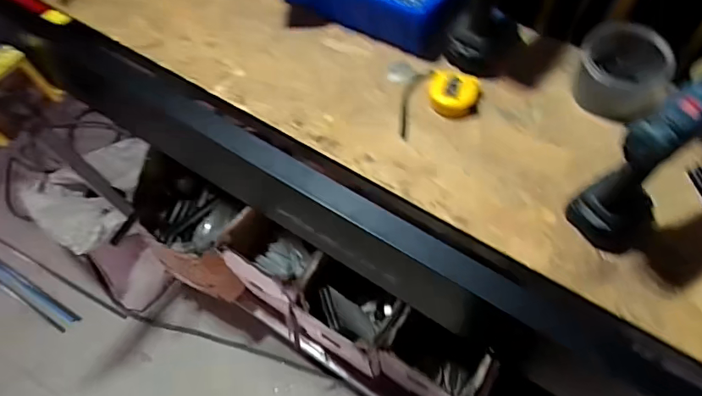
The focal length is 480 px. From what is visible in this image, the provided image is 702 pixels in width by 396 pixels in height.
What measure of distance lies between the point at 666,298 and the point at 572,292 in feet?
0.377

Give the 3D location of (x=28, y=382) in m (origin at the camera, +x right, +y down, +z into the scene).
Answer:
(-0.955, 0.547, 1.518)

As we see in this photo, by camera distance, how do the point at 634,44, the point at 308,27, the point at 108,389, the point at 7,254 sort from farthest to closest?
1. the point at 7,254
2. the point at 108,389
3. the point at 308,27
4. the point at 634,44

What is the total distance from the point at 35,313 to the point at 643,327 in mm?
1724

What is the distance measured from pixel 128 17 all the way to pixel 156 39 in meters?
0.084

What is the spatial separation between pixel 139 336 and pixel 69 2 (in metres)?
1.010

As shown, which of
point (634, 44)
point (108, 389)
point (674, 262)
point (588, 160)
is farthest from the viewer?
point (108, 389)

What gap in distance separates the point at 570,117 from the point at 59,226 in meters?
1.379

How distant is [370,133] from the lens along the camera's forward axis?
68.4 cm

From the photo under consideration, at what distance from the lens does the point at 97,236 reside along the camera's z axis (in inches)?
52.78

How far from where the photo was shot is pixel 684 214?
572 millimetres

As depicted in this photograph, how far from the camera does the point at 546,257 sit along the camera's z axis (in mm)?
570

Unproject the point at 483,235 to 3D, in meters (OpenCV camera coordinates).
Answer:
(0.169, 0.047, 0.593)

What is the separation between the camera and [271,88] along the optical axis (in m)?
0.735

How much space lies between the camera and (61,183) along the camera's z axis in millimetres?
1529

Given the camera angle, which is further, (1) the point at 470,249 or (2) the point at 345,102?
(2) the point at 345,102

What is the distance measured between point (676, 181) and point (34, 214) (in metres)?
1.553

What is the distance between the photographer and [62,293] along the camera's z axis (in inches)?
63.18

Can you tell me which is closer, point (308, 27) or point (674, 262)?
point (674, 262)

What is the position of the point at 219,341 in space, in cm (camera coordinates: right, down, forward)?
(-38.5, 42.4, 146.2)

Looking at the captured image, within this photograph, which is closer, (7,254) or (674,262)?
(674,262)

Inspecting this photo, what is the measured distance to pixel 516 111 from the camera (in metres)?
0.679

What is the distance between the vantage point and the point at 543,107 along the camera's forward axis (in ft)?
2.246
